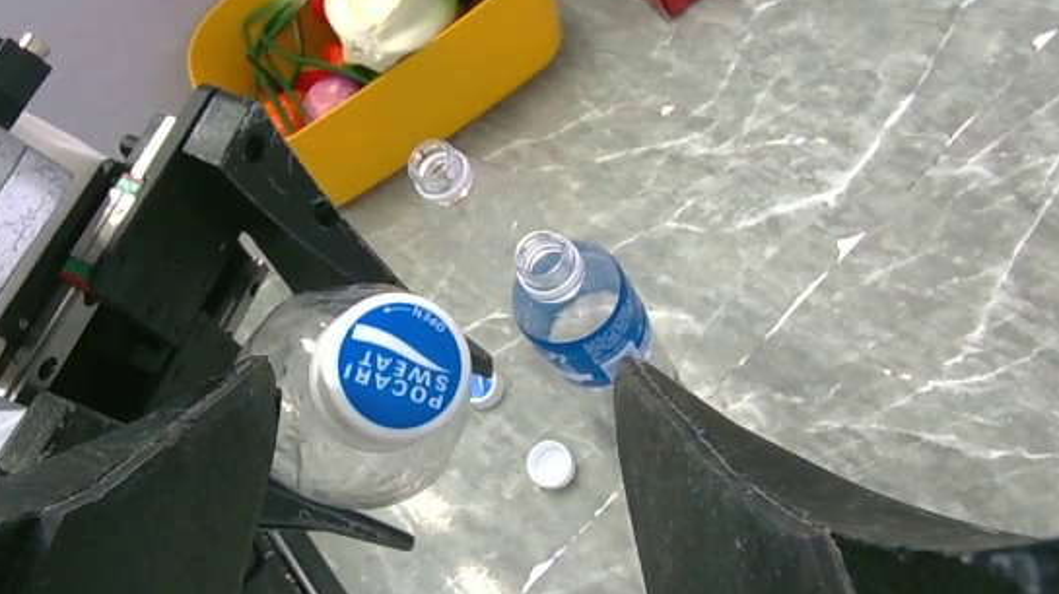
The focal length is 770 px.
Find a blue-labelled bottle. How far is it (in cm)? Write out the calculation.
Position in the image: (581, 315)
Edge pixels: (529, 340), (632, 289)
Apparent span = √((632 - 529)² + (340 - 289)²) = 115 px
True span ≈ 5.9 cm
Distance = focal length × true span / apparent span = 770 × 5.9 / 115 = 39.5 cm
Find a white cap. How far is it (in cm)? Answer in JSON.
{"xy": [552, 462], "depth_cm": 52.4}
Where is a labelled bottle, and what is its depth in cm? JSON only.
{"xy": [370, 360], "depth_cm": 14.7}
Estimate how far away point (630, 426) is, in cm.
12.9
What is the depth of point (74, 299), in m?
0.184
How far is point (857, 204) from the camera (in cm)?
52.0
